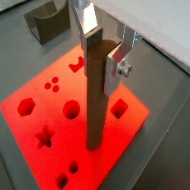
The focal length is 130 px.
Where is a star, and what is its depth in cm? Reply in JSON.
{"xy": [45, 136], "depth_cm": 26.3}
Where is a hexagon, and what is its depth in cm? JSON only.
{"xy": [26, 106], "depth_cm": 28.8}
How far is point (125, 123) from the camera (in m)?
0.262
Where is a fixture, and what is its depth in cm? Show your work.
Position in the image: (49, 23)
Edge pixels: (30, 31), (69, 11)
Size in the image = sqrt((69 - 30)**2 + (31 - 11)**2) = 44 px
Physical size ~ 14.6 cm
Distance from the camera = focal length * physical size / size in the image = 130 * 14.6 / 44 = 43.1 cm
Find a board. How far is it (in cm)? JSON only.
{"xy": [22, 130], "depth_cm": 24.9}
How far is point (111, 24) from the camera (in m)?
0.492
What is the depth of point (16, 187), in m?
0.252
